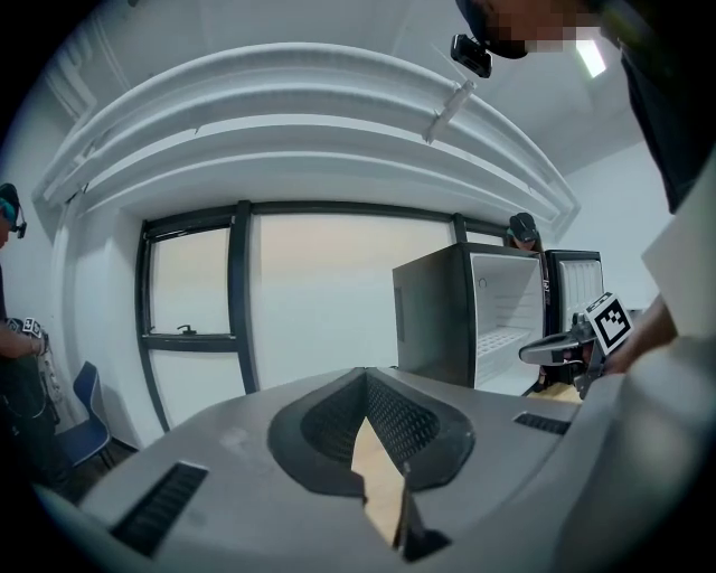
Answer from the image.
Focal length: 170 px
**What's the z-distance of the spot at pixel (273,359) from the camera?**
0.939 m

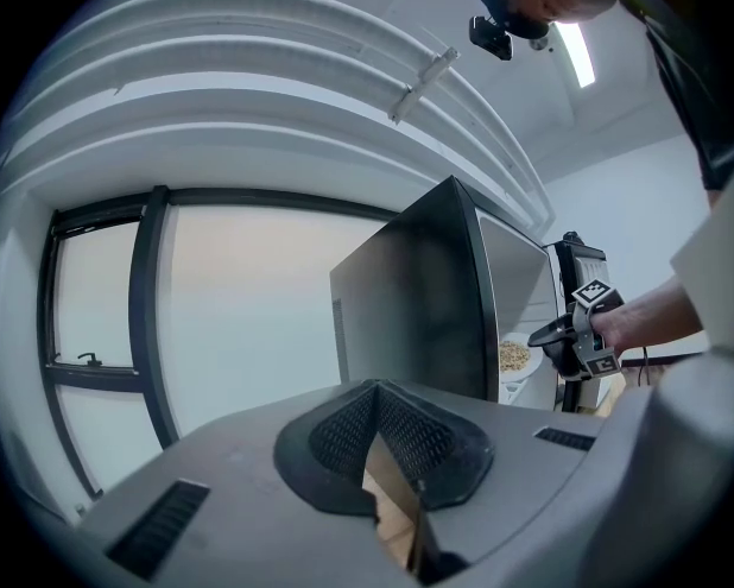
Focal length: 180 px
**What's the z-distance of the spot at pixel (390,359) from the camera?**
0.212 m

